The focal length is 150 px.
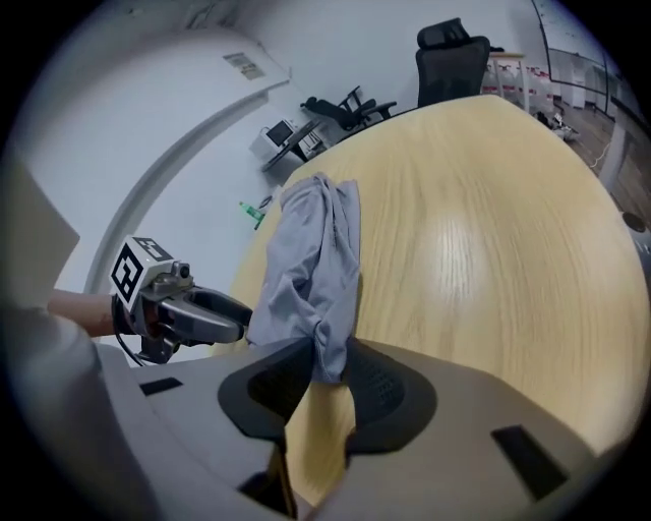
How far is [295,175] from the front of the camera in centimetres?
46.3

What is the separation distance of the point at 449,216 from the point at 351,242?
92mm

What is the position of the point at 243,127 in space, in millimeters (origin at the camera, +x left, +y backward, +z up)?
(1005, -1352, 1576)

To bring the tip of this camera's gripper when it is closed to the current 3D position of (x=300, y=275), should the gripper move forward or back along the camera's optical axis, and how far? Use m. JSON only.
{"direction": "forward", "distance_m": 0.037}

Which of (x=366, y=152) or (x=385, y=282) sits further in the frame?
(x=366, y=152)

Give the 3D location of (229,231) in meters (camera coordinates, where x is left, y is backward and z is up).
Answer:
(0.940, -1.308, 0.281)

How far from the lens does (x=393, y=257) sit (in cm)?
12.7

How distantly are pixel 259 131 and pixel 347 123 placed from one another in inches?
53.63

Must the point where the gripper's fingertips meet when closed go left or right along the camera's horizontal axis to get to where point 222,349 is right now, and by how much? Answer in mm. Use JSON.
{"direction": "left", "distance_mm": 194}

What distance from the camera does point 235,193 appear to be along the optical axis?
4.422 feet

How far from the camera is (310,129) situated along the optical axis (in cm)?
109.1

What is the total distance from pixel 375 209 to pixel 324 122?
3283mm

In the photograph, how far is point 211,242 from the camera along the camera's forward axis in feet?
3.86

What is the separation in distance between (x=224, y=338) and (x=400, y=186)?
0.25 m

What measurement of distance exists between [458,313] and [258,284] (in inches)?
10.96

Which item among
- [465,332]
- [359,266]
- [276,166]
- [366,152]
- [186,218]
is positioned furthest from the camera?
[276,166]

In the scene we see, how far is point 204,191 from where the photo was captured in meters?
1.12

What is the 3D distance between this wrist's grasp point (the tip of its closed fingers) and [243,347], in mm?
170

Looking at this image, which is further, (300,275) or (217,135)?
(217,135)

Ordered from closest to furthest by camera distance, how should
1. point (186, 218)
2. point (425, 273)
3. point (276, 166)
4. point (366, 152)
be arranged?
point (425, 273), point (366, 152), point (186, 218), point (276, 166)

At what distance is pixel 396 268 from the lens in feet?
0.40

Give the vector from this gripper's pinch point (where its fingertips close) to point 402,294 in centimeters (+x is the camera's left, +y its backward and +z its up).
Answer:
(-6.2, -0.1, 2.8)

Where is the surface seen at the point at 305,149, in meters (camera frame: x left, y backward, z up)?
(0.341, -1.986, 1.656)

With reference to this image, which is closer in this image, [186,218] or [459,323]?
[459,323]

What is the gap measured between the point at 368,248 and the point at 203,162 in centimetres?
180.0

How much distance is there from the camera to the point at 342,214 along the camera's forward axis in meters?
0.16

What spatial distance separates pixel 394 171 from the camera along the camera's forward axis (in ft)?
0.58
